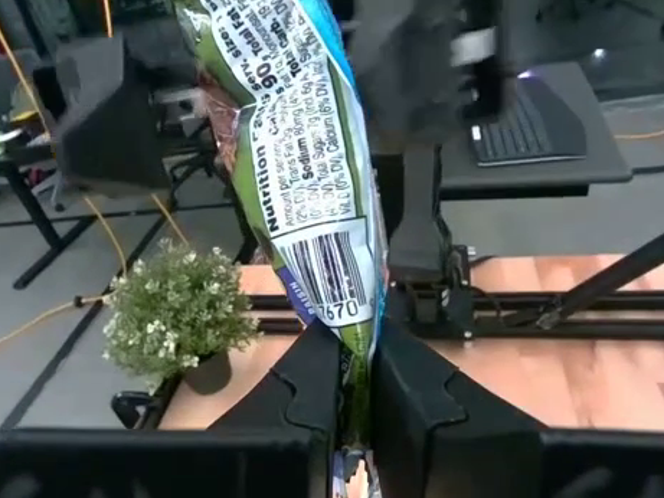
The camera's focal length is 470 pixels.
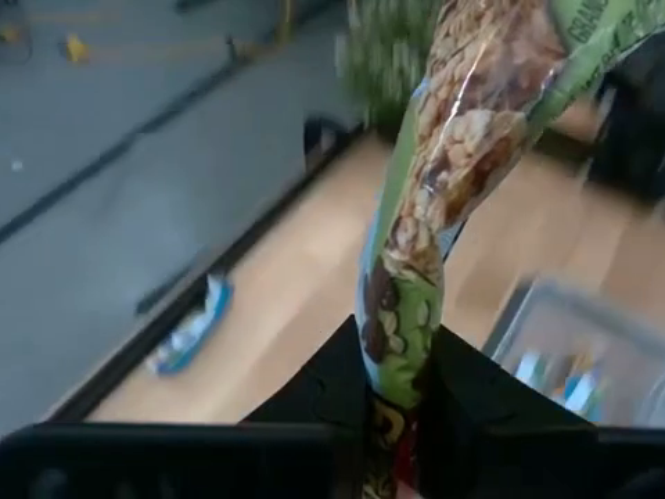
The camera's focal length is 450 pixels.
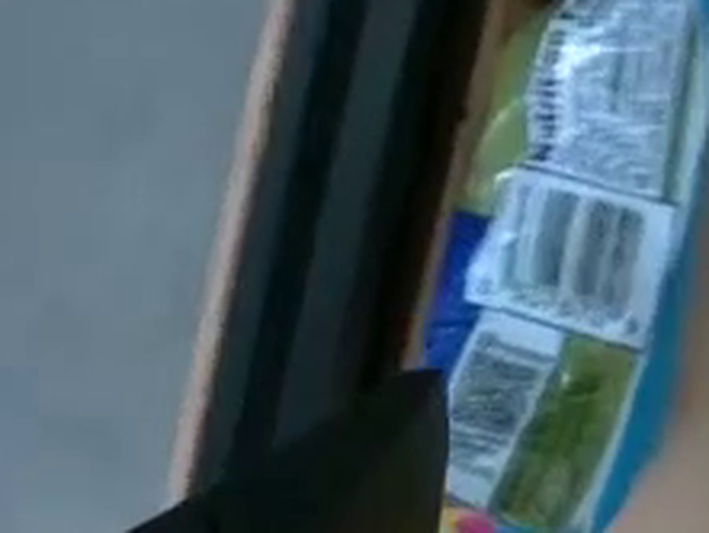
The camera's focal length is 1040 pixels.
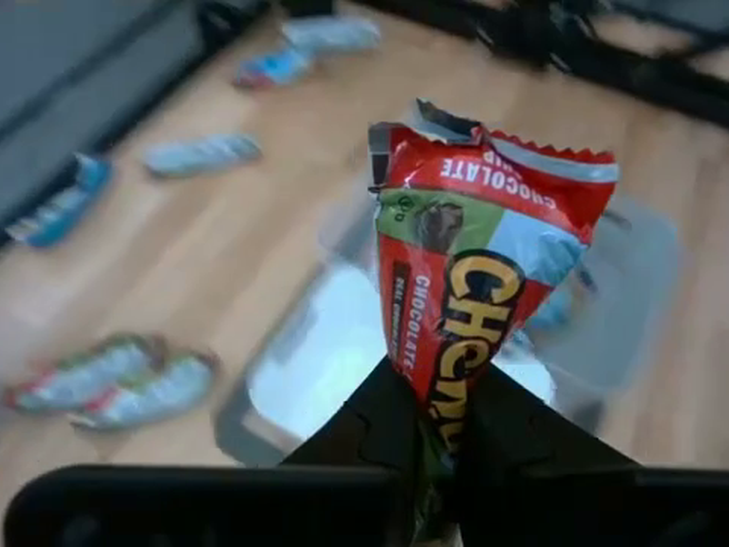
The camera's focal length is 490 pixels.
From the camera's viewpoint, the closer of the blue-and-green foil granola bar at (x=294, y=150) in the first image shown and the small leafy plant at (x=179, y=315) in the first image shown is the blue-and-green foil granola bar.
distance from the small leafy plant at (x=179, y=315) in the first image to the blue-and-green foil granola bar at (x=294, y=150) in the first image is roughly 0.481 m
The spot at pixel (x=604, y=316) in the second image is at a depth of 0.532 m.
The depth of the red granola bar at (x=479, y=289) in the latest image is 0.079 m.
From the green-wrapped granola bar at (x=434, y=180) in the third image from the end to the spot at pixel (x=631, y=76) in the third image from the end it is 0.660 m.
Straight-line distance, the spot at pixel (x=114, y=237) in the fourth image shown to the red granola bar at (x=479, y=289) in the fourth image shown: 0.518 m.
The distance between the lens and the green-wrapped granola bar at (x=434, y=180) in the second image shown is 0.076 m.
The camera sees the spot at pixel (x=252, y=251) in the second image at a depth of 0.573 m.
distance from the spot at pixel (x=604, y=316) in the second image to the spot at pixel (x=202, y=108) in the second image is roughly 2.034 m
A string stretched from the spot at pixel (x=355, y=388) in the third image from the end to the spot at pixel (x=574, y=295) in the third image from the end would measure 0.563 m.
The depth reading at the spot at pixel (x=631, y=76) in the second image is 0.581 m.
